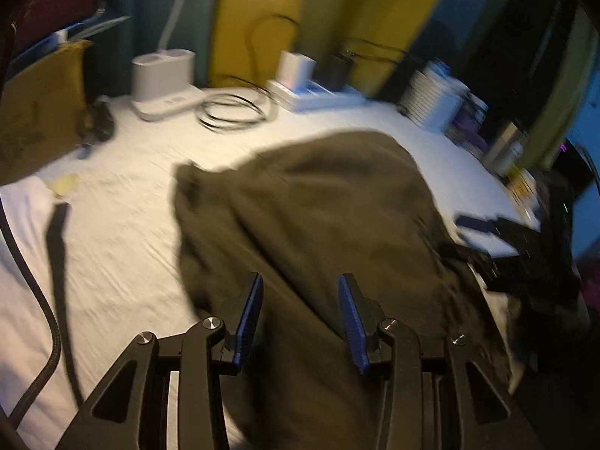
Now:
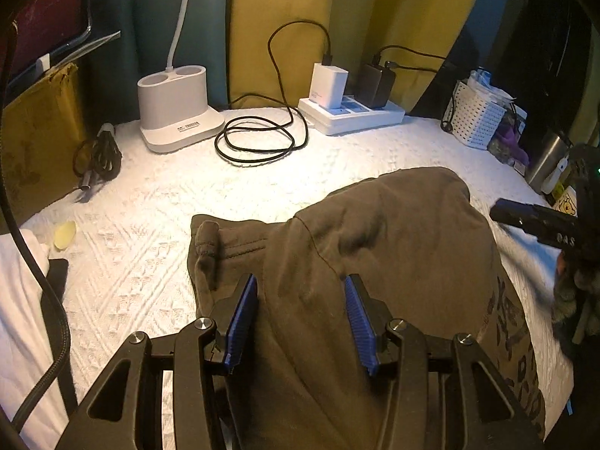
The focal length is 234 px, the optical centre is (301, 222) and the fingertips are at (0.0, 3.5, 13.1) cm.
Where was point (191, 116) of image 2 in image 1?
[176, 92]
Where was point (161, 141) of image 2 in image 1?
[151, 110]
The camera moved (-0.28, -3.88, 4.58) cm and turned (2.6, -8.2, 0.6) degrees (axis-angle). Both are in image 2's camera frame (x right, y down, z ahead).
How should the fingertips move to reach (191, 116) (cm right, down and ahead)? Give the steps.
Same point in image 1: (176, 92)
Lens distortion: too large to triangulate
Depth ≈ 25.1 cm
Right of the camera ≈ -14.0 cm
Down from the camera ≈ -13.3 cm
From the fingertips = (right, down, depth) − fingertips = (-14.0, -13.3, 25.1) − (0.0, 3.5, 13.1) = (-14.0, -16.8, 12.0) cm
Is that point where the fingertips would close? no
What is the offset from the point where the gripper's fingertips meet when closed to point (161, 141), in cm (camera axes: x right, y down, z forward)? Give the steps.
Same point in image 1: (151, 110)
Lens distortion: too large to triangulate
Depth ≈ 21.5 cm
Right of the camera ≈ -15.5 cm
Down from the camera ≈ -9.0 cm
From the fingertips = (right, down, depth) − fingertips = (-15.5, -9.0, 21.5) − (0.0, 3.5, 13.1) = (-15.5, -12.5, 8.4) cm
Is that point where the fingertips would close? no
